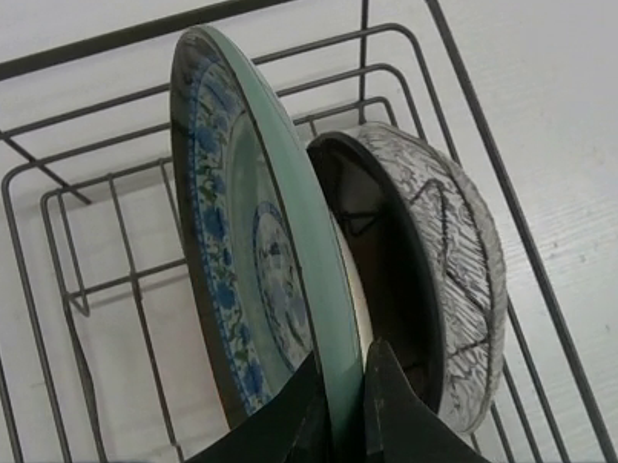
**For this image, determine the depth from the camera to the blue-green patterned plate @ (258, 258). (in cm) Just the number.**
20.6

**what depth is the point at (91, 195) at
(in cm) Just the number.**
39.0

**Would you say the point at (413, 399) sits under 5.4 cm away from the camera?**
No

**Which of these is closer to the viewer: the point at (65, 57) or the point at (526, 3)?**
point at (65, 57)

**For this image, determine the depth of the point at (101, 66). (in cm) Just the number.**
41.1

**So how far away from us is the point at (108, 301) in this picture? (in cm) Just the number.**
37.1

